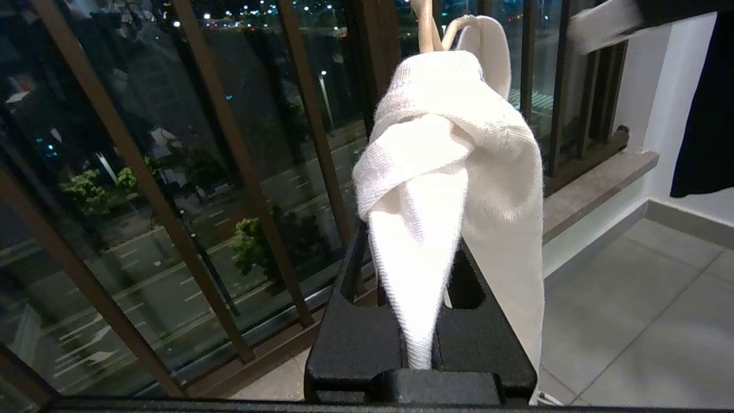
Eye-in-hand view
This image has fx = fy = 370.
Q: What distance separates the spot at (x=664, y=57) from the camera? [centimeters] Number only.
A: 98.8
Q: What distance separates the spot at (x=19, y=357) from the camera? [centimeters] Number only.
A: 52.1
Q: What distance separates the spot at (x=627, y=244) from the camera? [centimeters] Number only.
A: 117.3
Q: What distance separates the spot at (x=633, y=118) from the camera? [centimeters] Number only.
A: 108.3
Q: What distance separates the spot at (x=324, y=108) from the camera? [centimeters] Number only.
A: 63.6
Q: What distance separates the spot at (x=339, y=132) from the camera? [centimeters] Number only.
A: 67.1
